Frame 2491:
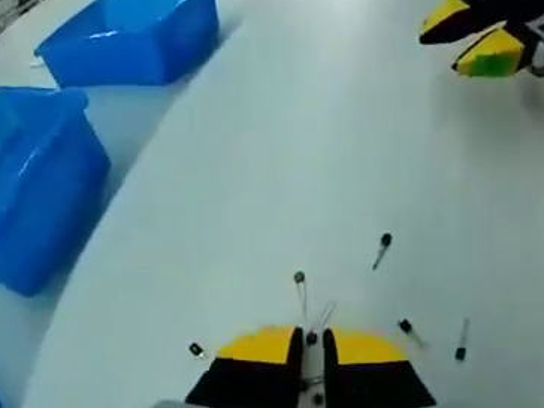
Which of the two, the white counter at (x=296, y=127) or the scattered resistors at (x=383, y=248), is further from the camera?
The white counter
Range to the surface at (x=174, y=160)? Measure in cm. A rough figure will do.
19 cm
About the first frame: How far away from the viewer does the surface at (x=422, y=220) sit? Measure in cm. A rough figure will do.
15 cm
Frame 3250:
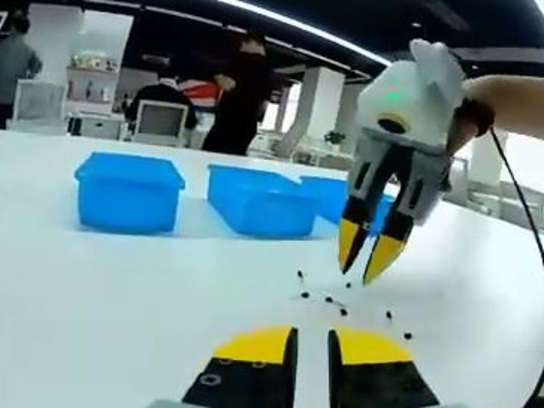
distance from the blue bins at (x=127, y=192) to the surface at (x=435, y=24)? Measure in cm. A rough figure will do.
400 cm
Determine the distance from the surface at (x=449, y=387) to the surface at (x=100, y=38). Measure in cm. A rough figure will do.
440 cm
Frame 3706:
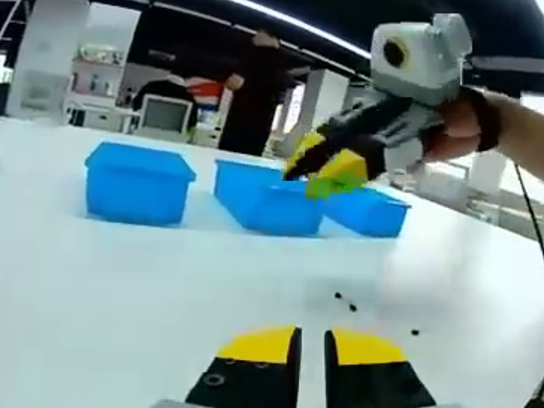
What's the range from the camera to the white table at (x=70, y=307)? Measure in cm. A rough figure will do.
15 cm
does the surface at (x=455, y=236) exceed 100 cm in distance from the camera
No
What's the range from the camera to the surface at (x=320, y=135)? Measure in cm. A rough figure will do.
26 cm
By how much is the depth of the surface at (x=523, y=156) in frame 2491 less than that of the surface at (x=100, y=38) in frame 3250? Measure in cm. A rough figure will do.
301 cm
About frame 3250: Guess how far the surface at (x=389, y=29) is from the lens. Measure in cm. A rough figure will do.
347 cm
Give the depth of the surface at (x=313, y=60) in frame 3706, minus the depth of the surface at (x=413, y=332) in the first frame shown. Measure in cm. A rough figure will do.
469 cm
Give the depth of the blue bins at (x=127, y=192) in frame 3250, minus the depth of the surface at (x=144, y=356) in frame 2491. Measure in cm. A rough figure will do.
17 cm
